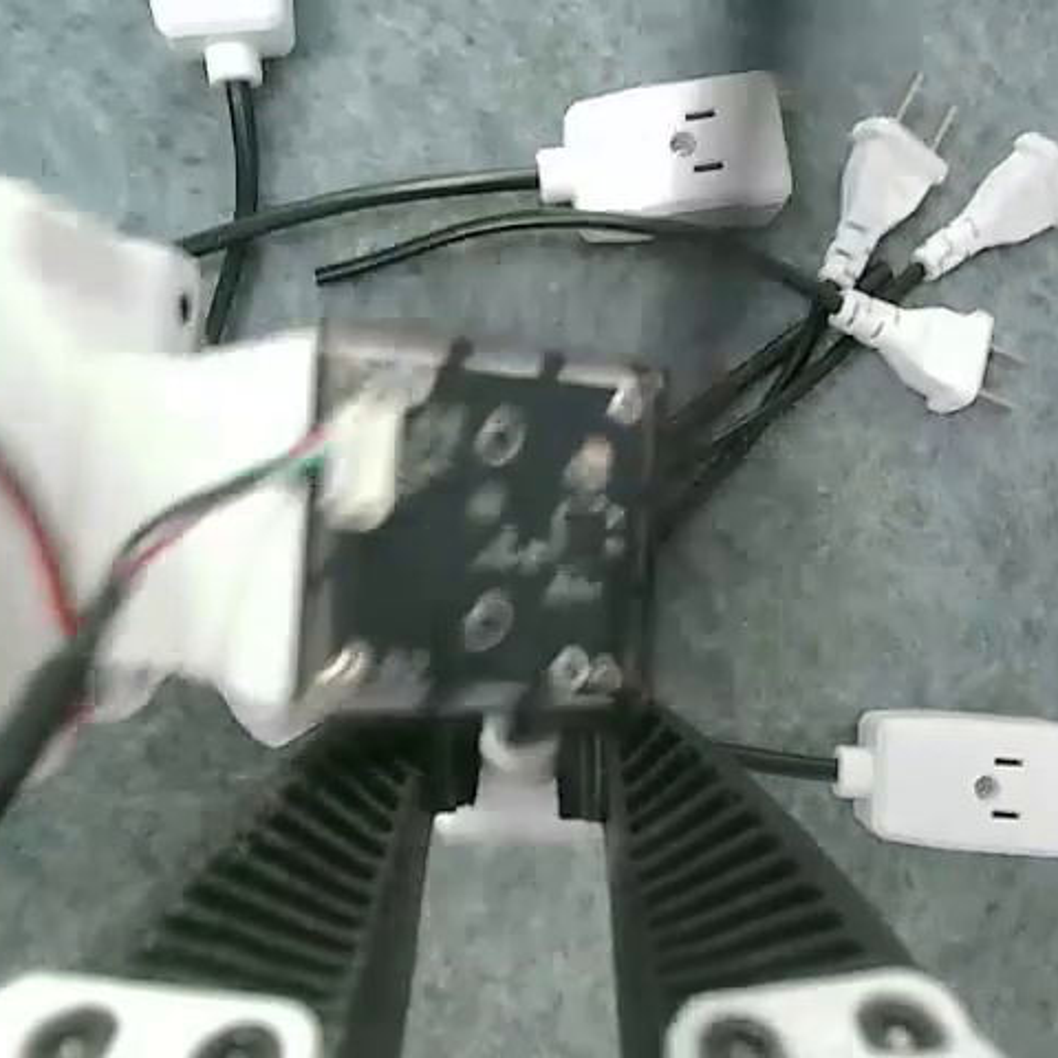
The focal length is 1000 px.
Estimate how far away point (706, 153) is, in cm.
22.8
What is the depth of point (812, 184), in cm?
25.7
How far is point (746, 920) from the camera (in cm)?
8.7
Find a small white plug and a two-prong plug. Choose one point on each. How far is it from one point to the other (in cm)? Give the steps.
Small white plug: pixel (940, 781), depth ≈ 23.0 cm
Two-prong plug: pixel (891, 175), depth ≈ 24.2 cm
Gap across the image ≈ 14.3 cm
Depth gap = 24.2 − 23.0 = 1.2 cm
Distance = √(gap across the image² + depth gap²) = √(14.3² + 1.2²) = 14.4 cm
